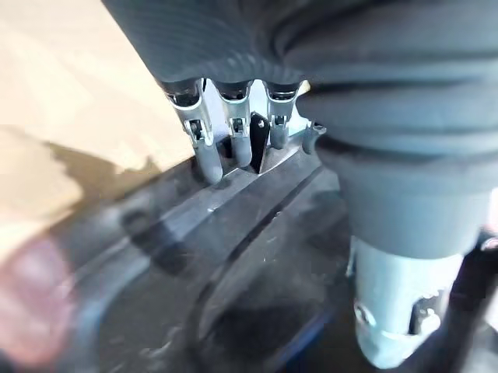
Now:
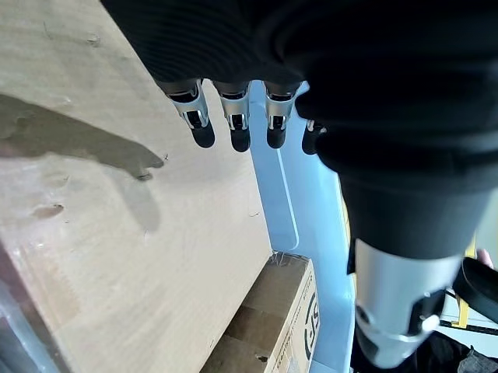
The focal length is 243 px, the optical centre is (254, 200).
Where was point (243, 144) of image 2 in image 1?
moved
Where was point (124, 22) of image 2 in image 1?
on the gripper
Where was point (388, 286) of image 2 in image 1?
on the gripper
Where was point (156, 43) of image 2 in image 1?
on the gripper
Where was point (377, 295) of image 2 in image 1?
on the gripper
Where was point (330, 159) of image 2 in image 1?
on the gripper
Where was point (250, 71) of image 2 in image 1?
on the gripper
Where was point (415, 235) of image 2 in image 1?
on the gripper
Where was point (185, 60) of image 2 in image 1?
on the gripper
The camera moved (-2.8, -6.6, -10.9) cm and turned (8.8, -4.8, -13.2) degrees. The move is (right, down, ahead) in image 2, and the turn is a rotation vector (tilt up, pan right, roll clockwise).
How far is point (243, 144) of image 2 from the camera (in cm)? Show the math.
Match in image 1: it moved, so can't triangulate
Depth ≈ 18.8 cm
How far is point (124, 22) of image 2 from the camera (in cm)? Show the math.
Match in image 1: it moves with the camera, so can't triangulate
Depth ≈ 6.7 cm
